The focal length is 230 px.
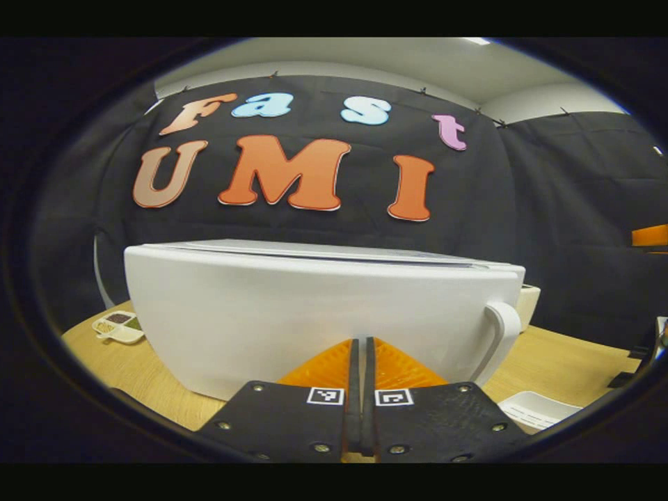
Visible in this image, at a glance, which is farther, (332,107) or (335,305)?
(332,107)

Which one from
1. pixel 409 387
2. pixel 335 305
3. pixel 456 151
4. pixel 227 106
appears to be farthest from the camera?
pixel 456 151

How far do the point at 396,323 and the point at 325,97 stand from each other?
35.20 inches

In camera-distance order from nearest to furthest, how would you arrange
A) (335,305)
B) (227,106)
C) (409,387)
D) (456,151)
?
(409,387)
(335,305)
(227,106)
(456,151)

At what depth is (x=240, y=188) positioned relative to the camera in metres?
0.622

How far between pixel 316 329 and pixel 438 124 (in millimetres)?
1005

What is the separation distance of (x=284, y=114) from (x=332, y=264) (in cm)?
76.4

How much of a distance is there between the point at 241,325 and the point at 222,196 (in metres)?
0.605

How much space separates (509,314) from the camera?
12.3 cm

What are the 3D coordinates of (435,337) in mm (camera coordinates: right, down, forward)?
(75, 75, 143)

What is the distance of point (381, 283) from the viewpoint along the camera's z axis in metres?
0.136

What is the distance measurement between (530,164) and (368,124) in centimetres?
77.9

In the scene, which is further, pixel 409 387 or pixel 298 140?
pixel 298 140

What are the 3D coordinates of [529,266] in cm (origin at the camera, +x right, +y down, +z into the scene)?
(78.5, 6.8, 64.3)

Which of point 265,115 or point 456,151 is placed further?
point 456,151

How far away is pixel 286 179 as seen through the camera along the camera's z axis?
644mm

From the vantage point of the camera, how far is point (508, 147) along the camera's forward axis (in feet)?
2.530

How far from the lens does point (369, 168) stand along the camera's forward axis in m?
0.692

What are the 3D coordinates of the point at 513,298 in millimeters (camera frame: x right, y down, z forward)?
(152, 46, 141)

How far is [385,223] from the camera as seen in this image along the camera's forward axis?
717 mm

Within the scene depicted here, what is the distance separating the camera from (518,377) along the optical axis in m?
0.199

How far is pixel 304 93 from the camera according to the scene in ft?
2.126

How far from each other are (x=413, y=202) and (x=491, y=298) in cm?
65.2
